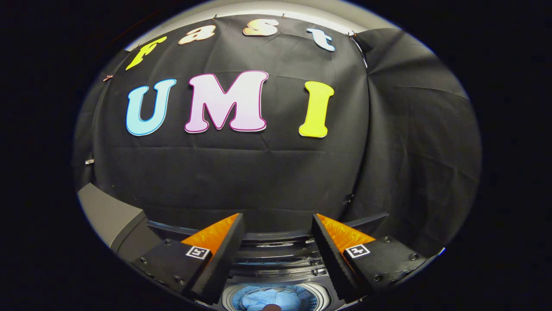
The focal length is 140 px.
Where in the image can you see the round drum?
(276,298)

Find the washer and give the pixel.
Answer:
(276, 259)

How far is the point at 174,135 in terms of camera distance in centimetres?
48.4

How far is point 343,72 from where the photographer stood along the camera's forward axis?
0.563 meters

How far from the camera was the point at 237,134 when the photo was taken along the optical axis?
55.3 cm

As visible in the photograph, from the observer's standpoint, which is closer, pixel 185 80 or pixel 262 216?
pixel 185 80

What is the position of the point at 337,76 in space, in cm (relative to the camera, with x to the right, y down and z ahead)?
(30.9, -51.1, 56.6)

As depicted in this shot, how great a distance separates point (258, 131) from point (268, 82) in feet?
0.838

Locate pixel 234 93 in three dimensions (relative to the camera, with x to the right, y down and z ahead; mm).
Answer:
(-183, -323, 503)

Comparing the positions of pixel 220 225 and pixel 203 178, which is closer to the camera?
pixel 220 225

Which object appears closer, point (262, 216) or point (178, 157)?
point (178, 157)

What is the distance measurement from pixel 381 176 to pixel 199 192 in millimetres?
905

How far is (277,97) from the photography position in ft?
1.793

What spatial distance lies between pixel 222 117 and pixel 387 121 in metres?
0.793

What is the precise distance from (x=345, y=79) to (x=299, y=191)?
73.1 centimetres

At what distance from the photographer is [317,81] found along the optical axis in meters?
0.557

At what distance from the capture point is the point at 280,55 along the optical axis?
48.6 centimetres

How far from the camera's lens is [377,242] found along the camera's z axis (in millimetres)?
65

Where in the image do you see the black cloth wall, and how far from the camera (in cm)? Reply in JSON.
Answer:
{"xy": [241, 172], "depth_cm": 59.7}

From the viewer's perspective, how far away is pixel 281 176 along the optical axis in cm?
63.9

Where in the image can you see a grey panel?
(105, 211)
